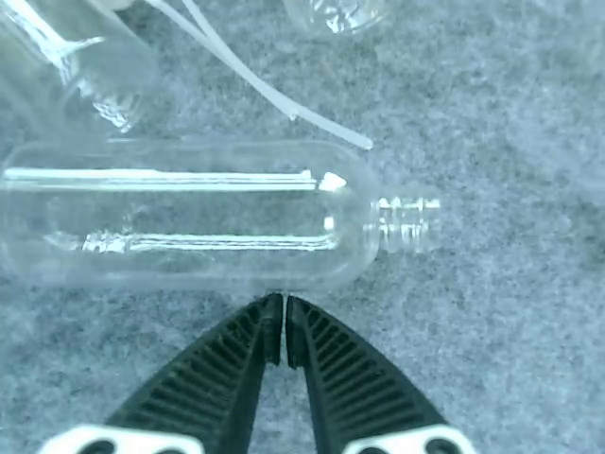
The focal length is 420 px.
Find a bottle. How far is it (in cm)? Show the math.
Location: (135, 215)
Endpoints: (219, 287), (220, 144)
Apparent size = √((220 − 219)² + (287 − 144)²) = 143 px
True size ≈ 4.8 cm
Depth = focal length × true size ÷ apparent size = 420 × 4.8 ÷ 143 = 14.1 cm
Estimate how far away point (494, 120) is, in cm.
14.0
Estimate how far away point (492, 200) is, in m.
0.136
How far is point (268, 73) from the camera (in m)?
0.146
